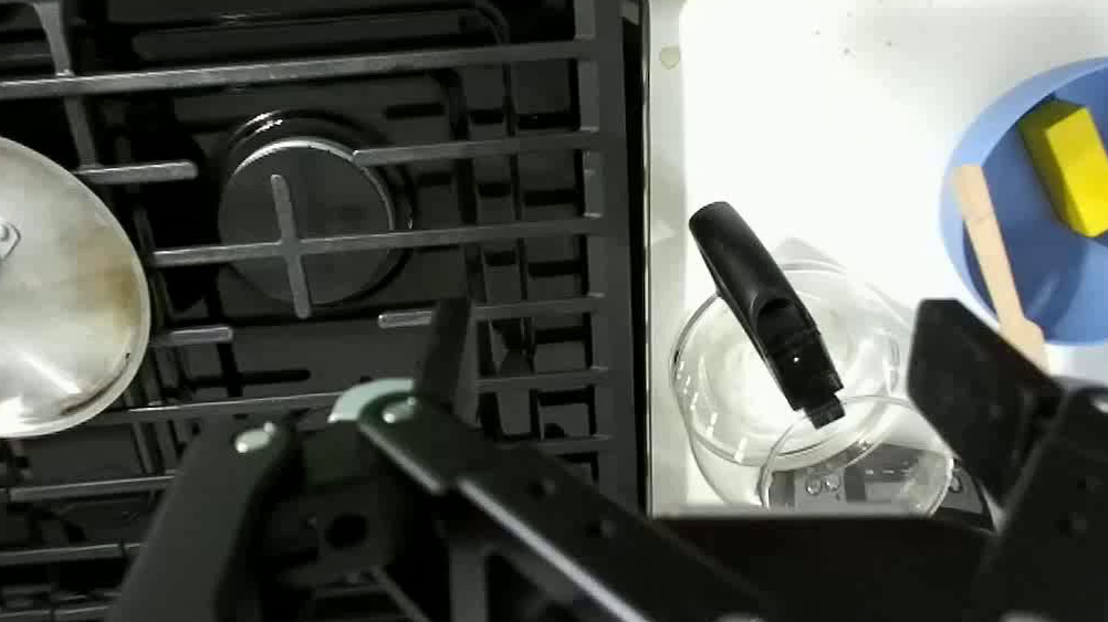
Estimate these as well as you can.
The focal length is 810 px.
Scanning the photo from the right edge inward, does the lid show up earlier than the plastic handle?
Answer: no
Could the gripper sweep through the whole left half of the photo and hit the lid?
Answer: yes
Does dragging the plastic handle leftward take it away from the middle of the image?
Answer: no
